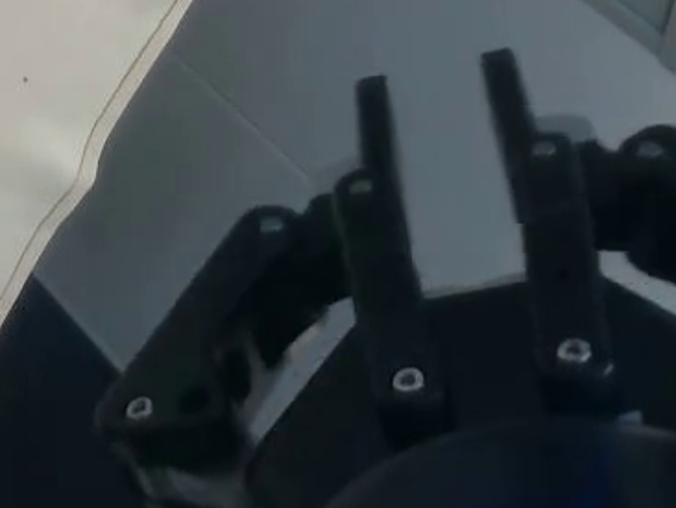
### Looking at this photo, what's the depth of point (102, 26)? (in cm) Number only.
73.0

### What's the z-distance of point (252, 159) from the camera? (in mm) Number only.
1506

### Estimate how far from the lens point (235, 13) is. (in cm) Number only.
148.3

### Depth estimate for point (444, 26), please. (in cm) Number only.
134.1

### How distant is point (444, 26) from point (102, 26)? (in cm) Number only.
68.2

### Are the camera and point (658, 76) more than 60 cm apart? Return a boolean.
True

